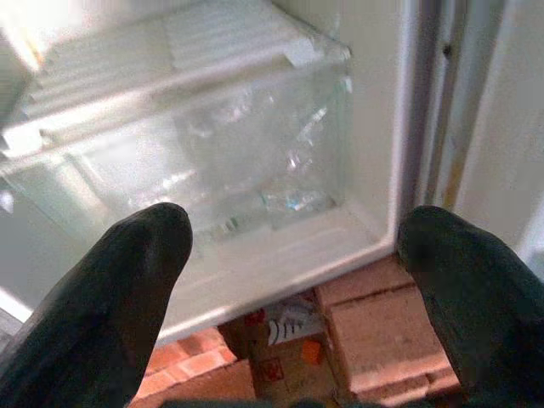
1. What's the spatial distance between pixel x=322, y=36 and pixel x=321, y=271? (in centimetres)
about 26.9 cm
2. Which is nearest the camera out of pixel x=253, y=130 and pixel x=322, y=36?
pixel x=322, y=36
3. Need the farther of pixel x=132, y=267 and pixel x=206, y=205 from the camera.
pixel x=206, y=205
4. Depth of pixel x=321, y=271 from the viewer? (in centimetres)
about 44.0 cm
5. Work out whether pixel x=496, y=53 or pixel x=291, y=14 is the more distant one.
pixel x=291, y=14
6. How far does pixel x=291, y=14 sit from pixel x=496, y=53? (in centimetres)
about 28.6 cm
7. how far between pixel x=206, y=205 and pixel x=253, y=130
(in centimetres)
about 12.0 cm
